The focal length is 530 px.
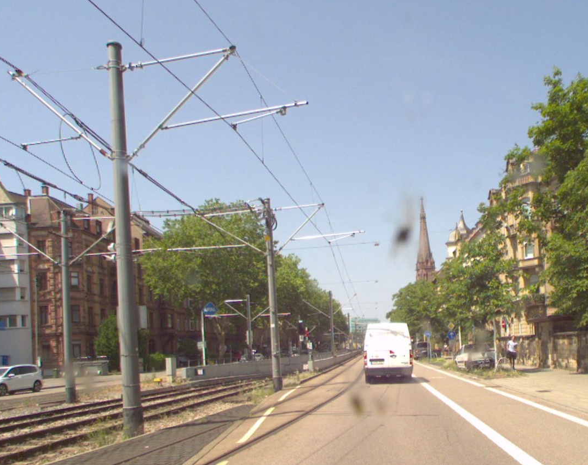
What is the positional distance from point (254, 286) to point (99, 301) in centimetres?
1781

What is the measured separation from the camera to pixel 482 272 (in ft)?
74.9

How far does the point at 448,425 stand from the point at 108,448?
19.5 feet

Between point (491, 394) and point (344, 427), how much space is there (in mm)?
7653

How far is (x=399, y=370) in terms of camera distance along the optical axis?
2029 centimetres

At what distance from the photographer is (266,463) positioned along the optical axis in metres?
6.66

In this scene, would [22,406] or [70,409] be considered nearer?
[70,409]

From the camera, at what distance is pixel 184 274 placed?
64314mm

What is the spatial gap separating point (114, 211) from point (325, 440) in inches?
227

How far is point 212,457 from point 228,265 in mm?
57989

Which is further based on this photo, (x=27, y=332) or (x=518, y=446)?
(x=27, y=332)

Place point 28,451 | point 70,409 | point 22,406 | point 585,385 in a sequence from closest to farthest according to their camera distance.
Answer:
point 28,451 < point 585,385 < point 70,409 < point 22,406

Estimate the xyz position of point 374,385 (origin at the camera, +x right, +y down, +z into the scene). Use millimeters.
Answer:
(3281, 5995, 20339)

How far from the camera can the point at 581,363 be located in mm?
20688

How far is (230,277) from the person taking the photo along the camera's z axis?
63273mm

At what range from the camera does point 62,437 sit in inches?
466

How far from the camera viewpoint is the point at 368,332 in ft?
68.7

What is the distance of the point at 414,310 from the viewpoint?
5244cm

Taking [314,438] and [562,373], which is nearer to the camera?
[314,438]

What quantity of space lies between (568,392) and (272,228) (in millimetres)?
12731

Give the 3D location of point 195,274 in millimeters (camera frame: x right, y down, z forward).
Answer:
(-10564, 4964, 62149)

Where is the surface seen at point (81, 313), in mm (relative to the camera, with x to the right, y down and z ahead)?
(-22094, 8872, 59874)

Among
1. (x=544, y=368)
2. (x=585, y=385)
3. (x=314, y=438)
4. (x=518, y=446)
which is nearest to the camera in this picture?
(x=518, y=446)
